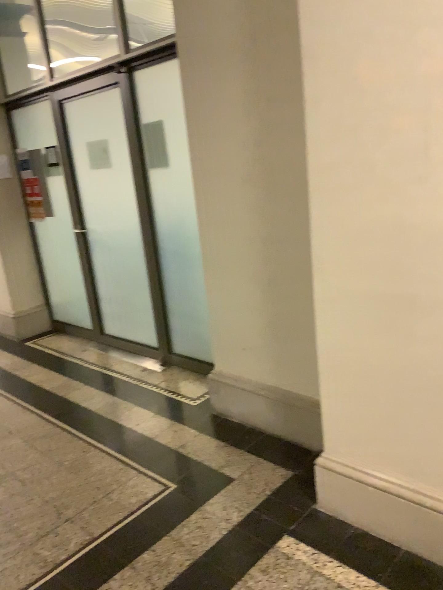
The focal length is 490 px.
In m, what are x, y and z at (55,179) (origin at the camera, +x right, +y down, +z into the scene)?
(-1.49, -0.98, 4.44)

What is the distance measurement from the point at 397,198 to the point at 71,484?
2.03m

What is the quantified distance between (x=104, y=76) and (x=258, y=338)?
2202 mm

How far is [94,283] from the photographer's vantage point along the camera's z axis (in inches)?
176

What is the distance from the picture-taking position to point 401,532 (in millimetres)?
1871

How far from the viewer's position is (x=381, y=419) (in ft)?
5.99

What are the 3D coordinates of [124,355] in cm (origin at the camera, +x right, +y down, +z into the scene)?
(-79, 55, 407)

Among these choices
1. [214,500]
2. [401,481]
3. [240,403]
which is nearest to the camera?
[401,481]

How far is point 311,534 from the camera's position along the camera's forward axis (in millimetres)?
1955

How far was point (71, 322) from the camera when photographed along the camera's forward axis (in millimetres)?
4891

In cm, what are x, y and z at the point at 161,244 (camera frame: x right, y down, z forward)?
(-43, -32, 360)

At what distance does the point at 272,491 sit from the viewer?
7.36 ft

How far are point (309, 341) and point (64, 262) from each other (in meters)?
2.93

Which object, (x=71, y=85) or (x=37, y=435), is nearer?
(x=37, y=435)

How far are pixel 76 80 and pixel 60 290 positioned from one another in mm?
1978

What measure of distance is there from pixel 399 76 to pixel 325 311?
852 mm

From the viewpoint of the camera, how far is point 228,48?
90.7 inches

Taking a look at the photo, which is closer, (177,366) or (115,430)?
(115,430)

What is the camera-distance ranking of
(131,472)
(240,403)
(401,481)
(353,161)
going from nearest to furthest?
1. (353,161)
2. (401,481)
3. (131,472)
4. (240,403)

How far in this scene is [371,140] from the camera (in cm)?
159

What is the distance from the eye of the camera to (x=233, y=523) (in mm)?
2064

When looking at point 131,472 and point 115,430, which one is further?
point 115,430

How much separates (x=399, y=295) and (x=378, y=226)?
0.24m
